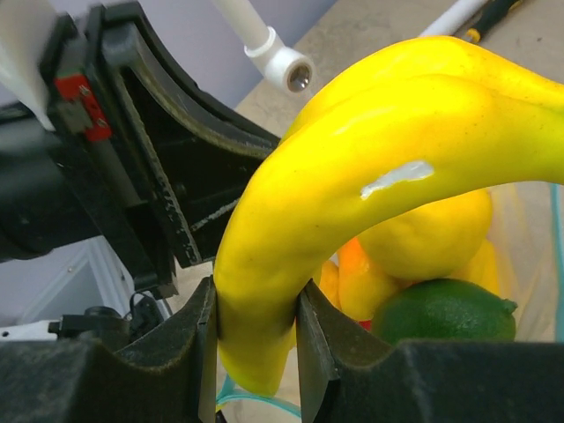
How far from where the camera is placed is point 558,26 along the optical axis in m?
0.414

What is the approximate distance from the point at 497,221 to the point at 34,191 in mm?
369

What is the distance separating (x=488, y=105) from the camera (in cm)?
8.7

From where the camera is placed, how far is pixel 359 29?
55.2cm

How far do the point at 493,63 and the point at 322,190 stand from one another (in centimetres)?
5.5

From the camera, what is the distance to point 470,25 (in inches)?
18.09

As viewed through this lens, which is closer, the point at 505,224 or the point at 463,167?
the point at 463,167

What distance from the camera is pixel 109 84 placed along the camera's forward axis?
11.0 centimetres

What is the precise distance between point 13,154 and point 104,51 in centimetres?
5.2

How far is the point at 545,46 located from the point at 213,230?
43.1 centimetres

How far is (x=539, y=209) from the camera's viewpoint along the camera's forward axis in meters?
0.350

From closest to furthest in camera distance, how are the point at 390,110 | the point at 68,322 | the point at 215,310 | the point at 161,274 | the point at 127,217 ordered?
1. the point at 390,110
2. the point at 215,310
3. the point at 127,217
4. the point at 161,274
5. the point at 68,322

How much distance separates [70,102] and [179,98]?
3.5 cm

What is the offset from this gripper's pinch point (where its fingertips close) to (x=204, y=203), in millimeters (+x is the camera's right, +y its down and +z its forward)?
(-23, -31, 9)

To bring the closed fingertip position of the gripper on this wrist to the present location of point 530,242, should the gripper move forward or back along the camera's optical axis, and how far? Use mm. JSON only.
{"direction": "forward", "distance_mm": 195}

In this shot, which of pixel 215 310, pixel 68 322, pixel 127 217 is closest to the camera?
pixel 215 310

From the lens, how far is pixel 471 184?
0.306 feet

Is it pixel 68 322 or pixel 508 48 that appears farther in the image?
pixel 508 48

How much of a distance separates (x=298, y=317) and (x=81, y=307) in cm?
59.1

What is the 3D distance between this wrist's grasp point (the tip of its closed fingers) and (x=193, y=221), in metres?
0.039

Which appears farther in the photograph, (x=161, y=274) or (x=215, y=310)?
(x=161, y=274)

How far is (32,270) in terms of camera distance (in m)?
0.637

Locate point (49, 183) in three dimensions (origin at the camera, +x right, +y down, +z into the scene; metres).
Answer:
(-0.081, -0.010, 0.129)

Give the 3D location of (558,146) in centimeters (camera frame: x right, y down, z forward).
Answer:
(6.4, -1.5, 9.1)

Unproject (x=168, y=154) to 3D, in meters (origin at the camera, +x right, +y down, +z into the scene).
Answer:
(-0.041, -0.020, 0.136)

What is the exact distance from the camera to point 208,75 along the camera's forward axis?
1.923 ft

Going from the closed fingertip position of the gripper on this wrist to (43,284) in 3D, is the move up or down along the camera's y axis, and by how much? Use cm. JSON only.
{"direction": "down", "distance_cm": 10.2}
